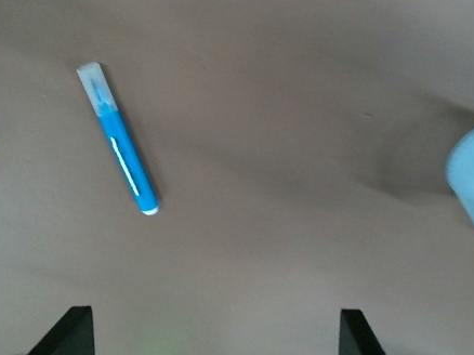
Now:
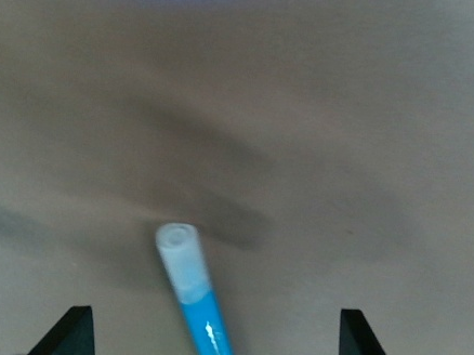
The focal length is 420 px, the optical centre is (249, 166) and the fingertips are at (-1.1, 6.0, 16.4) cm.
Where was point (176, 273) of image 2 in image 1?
[91, 92]
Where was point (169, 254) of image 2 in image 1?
[85, 79]
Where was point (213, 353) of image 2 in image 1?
[123, 164]
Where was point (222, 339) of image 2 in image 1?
[130, 153]
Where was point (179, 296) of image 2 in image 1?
[95, 109]
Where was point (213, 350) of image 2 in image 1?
[122, 161]
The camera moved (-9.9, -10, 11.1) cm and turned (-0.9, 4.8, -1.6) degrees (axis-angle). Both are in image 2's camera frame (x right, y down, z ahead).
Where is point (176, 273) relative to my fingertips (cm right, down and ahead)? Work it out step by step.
Match in image 1: (91, 92)
Lens distortion: small
With the camera's turn undone = (91, 92) rotated by (0.9, -4.8, 1.6) degrees = (51, 77)
Shift in y = 77 − 273 = -196 px
Pixels from centre = 77 − 166 = -89 px
Depth = (focal length × move down − pixels from centre × move ahead) ÷ shift = (420 × (-10) − (-89) × 11.1) ÷ (-196) = (-4200 − (-987.9)) ÷ (-196) = -3212.1 ÷ (-196) = 16.4 cm
Right of the camera = (x − centre x) × depth ÷ focal length = (176 − 249) × 16.4 ÷ 420 = -2.9 cm
Down from the camera = (y − centre y) × depth ÷ focal length = (273 − 166) × 16.4 ÷ 420 = 4.2 cm
From the fingertips = (right, down, depth) − fingertips = (-2.9, 4.2, 16.4) − (-1.1, 6.0, 16.4) = (-1.8, -1.8, 0.0) cm
Between the fingers? maybe
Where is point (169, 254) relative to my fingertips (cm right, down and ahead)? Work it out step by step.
Match in image 1: (85, 79)
Lens distortion: small
With the camera's turn undone = (85, 79) rotated by (0.9, -4.8, 1.6) degrees = (45, 63)
Shift in y = 63 − 254 = -191 px
Pixels from centre = 63 − 166 = -103 px
Depth = (focal length × move down − pixels from centre × move ahead) ÷ shift = (420 × (-10) − (-103) × 11.1) ÷ (-191) = (-4200 − (-1143.3)) ÷ (-191) = -3056.7 ÷ (-191) = 16.0 cm
Right of the camera = (x − centre x) × depth ÷ focal length = (169 − 249) × 16.0 ÷ 420 = -3.0 cm
Down from the camera = (y − centre y) × depth ÷ focal length = (254 − 166) × 16.0 ÷ 420 = 3.4 cm
From the fingertips = (right, down, depth) − fingertips = (-3.0, 3.4, 16.0) − (-1.1, 6.0, 16.4) = (-1.9, -2.6, -0.4) cm
Between the fingers? no
